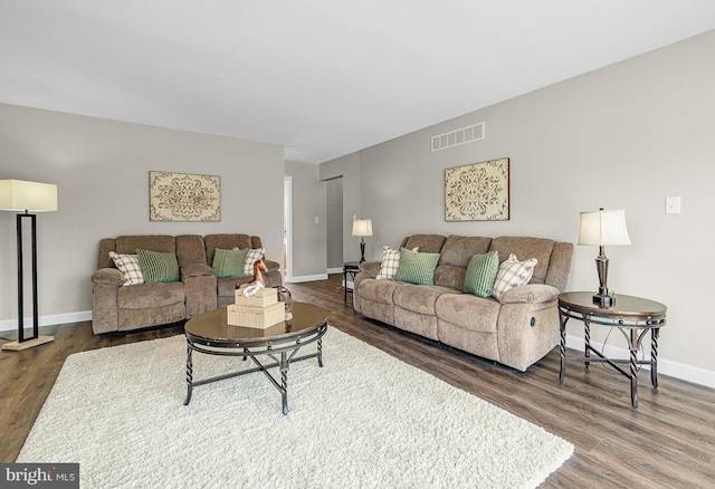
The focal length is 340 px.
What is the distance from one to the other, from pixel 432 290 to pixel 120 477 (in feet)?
8.52

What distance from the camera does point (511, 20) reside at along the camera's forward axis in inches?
87.9

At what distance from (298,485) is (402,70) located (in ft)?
9.78

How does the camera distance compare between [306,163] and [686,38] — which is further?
[306,163]

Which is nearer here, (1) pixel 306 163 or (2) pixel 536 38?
(2) pixel 536 38

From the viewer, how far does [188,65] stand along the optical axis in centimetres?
282

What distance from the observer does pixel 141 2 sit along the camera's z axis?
203 centimetres

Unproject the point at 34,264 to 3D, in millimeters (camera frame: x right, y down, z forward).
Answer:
(-3220, 195, 3424)

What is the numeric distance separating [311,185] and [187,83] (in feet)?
12.8

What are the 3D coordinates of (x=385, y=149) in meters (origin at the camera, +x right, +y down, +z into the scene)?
(0.44, -1.47, 5.30)

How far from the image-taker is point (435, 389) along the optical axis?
231 cm

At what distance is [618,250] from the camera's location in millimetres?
2852

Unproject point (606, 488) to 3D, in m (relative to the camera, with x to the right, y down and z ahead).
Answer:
(1.06, 1.04, 1.46)

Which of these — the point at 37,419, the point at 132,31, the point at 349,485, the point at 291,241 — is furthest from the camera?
the point at 291,241

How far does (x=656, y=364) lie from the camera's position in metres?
2.32

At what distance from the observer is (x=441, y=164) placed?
14.3 ft

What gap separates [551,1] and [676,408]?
2.59m

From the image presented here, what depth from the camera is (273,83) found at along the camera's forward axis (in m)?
3.17

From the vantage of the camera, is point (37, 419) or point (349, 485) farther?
point (37, 419)

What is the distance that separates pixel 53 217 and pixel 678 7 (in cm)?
583

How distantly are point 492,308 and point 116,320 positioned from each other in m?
3.59

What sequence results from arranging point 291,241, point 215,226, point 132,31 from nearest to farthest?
point 132,31 < point 215,226 < point 291,241

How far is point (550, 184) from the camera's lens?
3.30 m
